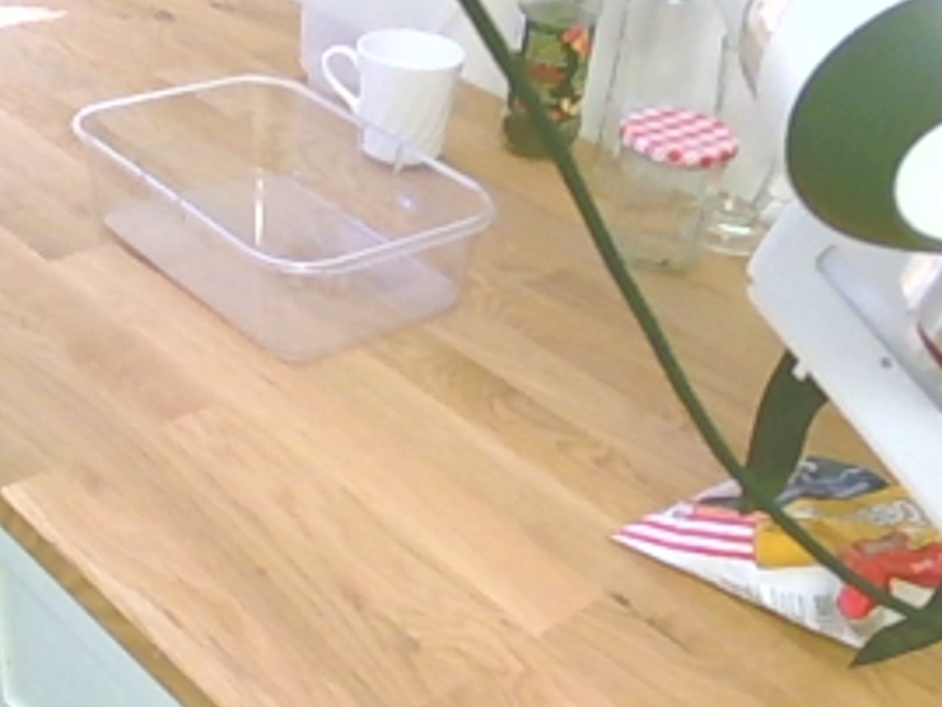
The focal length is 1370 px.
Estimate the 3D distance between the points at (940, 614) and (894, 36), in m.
0.265
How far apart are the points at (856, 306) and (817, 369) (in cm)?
3.4
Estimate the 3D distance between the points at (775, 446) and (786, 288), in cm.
7.4
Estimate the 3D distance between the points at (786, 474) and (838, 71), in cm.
27.9
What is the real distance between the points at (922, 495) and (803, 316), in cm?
8.4
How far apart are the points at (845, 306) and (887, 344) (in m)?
0.024
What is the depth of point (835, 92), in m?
0.343
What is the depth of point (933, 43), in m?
0.327
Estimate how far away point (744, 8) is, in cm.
38.9
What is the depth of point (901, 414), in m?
0.507
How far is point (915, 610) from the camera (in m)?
0.537
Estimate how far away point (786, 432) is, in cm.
57.6
